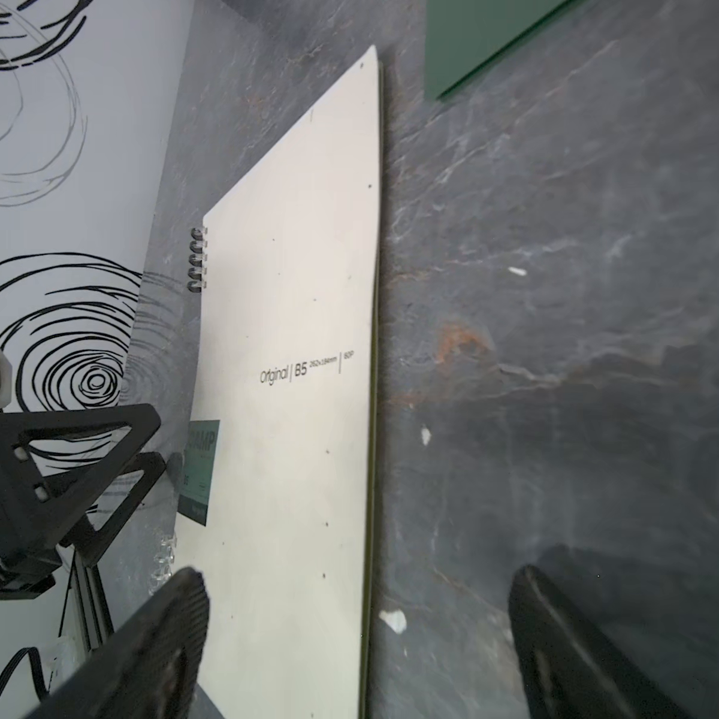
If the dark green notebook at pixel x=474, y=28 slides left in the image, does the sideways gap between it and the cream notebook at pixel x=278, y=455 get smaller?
yes
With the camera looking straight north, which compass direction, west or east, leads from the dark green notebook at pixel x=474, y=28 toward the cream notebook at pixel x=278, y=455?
west
